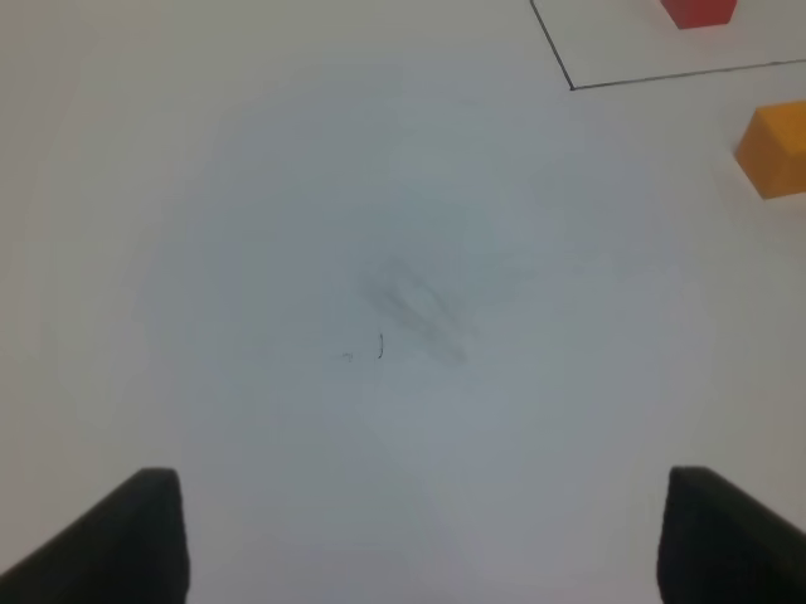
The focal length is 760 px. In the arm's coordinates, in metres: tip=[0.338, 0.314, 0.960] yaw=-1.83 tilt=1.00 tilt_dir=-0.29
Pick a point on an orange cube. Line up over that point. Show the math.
Orange cube: at (775, 149)
Going straight down, the gripper lands: below the picture
Error right in the picture ≈ 0.221 m
Error up in the picture ≈ 0.279 m
Picture right, in the arm's axes = (cos(yaw), sin(yaw)) = (cos(-1.83), sin(-1.83)) = (-0.256, -0.967)
Picture up, in the arm's axes = (-sin(yaw), cos(yaw)) = (0.967, -0.256)
Move = error right · picture right + error up · picture up = 0.221 · (-0.256, -0.967) + 0.279 · (0.967, -0.256) = (0.213, -0.285) m
Target = tip + move = (0.338, 0.314) + (0.213, -0.285) = (0.551, 0.029) m
Distance to move = √(0.213² + (-0.285)²) = 0.356 m
Lined up before moving (within 0.02 m)? 0.356 ≥ 0.02, so no
